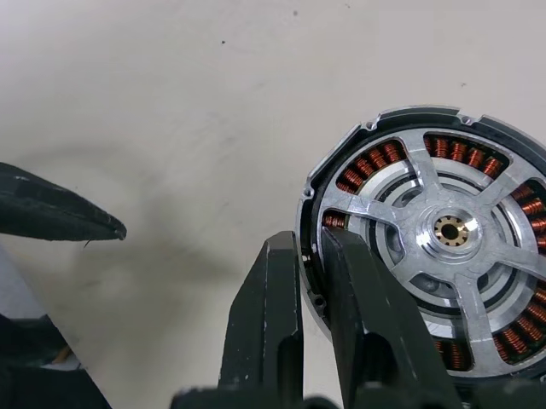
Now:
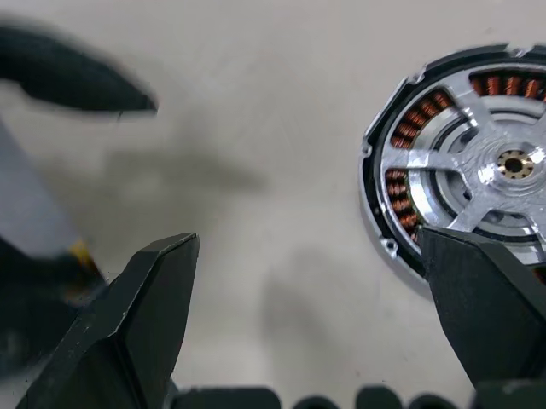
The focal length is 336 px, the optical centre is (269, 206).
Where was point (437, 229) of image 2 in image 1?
on the gripper
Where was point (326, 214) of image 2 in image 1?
hidden
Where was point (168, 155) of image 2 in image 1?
[139, 250]
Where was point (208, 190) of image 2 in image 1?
[182, 285]
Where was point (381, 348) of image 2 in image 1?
out of view
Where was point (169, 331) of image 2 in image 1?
on the gripper
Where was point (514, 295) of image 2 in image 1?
on the gripper
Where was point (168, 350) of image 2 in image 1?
on the gripper
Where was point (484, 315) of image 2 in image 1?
on the gripper
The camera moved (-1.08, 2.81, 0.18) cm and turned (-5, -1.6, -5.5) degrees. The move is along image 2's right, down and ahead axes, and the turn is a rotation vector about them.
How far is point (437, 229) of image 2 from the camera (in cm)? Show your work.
In image 1: it moves with the camera, so can't triangulate
Estimated depth: about 9.4 cm
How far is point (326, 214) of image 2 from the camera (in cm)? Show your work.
In image 1: hidden, so can't triangulate
Estimated depth: about 15.2 cm
